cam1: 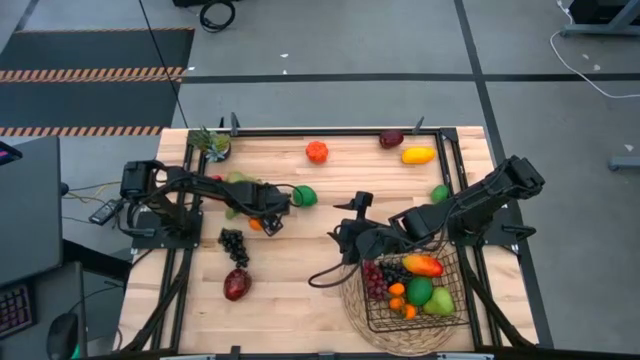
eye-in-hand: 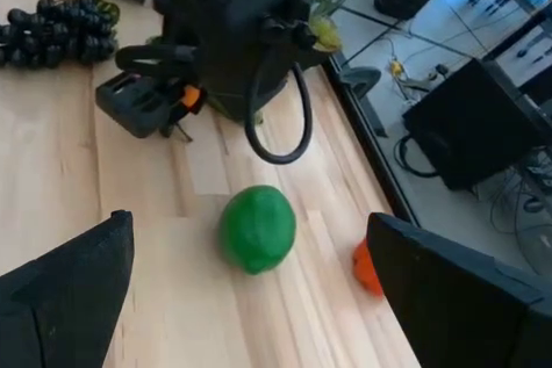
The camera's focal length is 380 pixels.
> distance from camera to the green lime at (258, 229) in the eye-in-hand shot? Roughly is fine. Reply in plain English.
From where the picture was taken, the green lime at (258, 229) in the eye-in-hand shot is about 32 cm away.
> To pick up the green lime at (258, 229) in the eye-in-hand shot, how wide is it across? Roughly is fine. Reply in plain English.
To fit around the green lime at (258, 229) in the eye-in-hand shot, the fingers should spread 7 cm.
